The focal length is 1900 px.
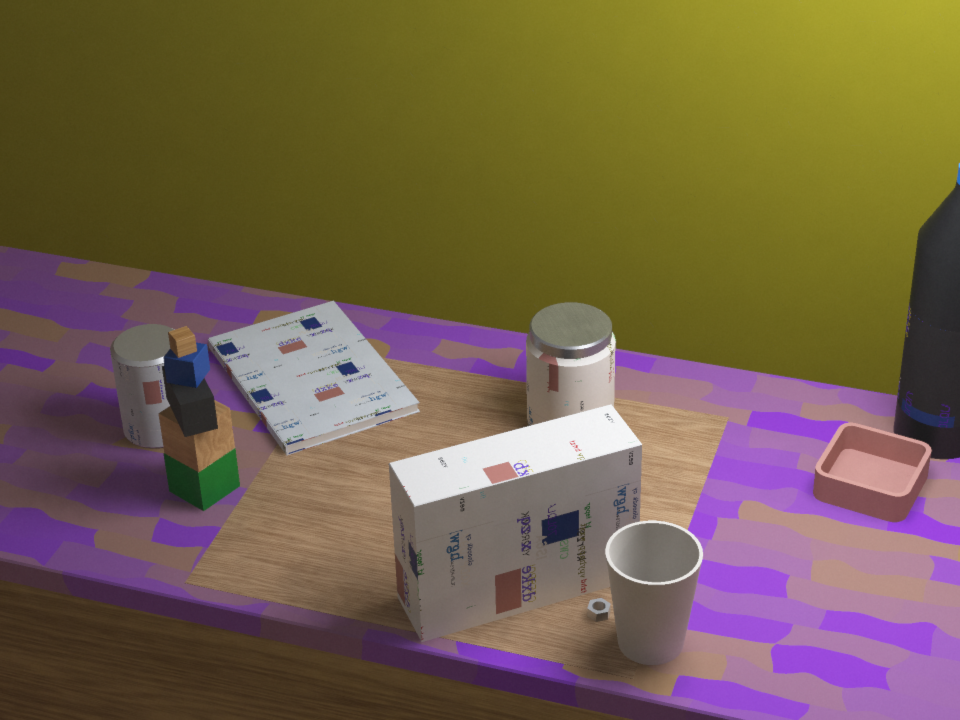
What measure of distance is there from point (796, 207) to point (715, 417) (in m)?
0.34

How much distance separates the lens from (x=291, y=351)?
6.785 ft

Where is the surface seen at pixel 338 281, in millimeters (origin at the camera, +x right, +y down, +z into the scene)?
(-184, -102, 2468)

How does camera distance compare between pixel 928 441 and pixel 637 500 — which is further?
pixel 928 441

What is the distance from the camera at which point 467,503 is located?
1.64 metres

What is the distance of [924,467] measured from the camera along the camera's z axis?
185.4 cm

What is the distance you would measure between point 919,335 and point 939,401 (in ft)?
0.24

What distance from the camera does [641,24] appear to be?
83.57 inches

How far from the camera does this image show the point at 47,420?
1998mm

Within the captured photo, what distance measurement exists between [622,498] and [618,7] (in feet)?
2.17

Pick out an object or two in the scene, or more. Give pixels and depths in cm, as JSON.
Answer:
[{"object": "nut", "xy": [596, 607], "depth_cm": 173.9}, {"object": "tray", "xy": [872, 472], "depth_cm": 188.9}]

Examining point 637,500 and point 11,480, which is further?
point 11,480

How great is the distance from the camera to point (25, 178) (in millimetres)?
2541

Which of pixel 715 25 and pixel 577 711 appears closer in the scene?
pixel 715 25

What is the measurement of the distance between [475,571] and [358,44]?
2.661 feet

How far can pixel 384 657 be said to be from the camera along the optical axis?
1.72m

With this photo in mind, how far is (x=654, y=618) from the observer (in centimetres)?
163.8

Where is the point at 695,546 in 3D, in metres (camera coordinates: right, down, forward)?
(0.187, 0.162, 1.654)
